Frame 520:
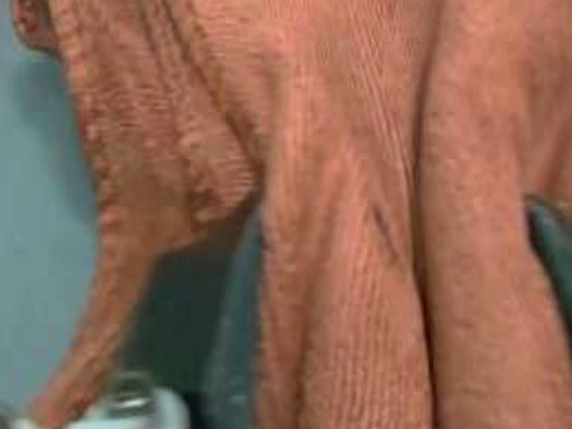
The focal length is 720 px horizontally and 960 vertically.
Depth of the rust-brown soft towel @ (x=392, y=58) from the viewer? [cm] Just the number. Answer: 14.0
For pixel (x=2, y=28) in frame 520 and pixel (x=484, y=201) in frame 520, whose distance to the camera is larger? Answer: pixel (x=2, y=28) in frame 520
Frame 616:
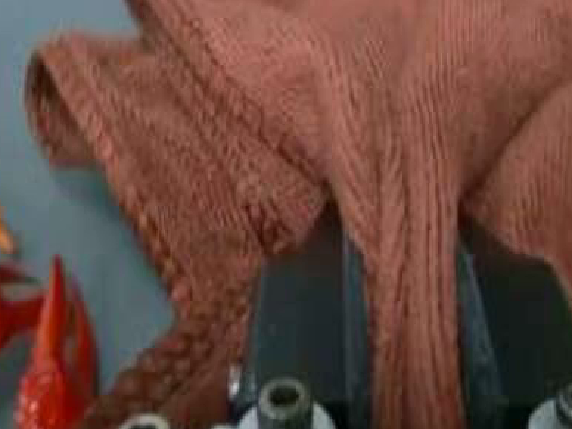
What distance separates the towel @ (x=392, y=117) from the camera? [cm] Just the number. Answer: 13.5
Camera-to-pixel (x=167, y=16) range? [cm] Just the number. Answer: 16.3
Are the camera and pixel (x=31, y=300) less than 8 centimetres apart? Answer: No.
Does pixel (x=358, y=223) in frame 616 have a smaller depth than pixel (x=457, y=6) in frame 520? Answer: Yes.
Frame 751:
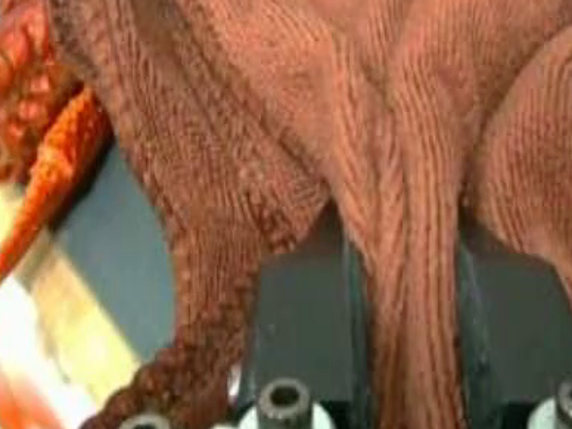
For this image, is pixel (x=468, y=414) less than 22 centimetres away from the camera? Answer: Yes.
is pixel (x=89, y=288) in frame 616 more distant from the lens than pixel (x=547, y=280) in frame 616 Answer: Yes.
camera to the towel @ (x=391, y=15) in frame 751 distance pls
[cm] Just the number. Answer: 15.6
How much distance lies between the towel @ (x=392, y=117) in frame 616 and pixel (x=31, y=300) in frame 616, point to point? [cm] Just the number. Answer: 7.9
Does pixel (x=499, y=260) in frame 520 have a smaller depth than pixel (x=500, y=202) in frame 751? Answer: Yes.
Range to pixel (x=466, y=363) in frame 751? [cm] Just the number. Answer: 10.3
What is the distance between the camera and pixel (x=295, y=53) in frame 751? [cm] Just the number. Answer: 14.3
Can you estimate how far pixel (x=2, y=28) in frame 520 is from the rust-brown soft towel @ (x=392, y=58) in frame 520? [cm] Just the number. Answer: 11.0
